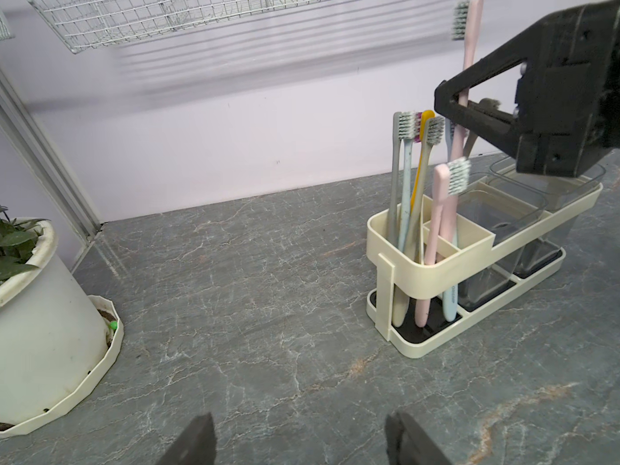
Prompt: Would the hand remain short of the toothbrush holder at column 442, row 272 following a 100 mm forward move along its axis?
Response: Yes.

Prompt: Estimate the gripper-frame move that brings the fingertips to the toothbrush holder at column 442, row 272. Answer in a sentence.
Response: The hand-frame displacement from the fingertips to the toothbrush holder at column 442, row 272 is 116 mm to the right, 25 mm down and 145 mm forward.

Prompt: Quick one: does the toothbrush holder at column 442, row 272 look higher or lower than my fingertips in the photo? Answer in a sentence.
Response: The toothbrush holder at column 442, row 272 is higher in the photo.

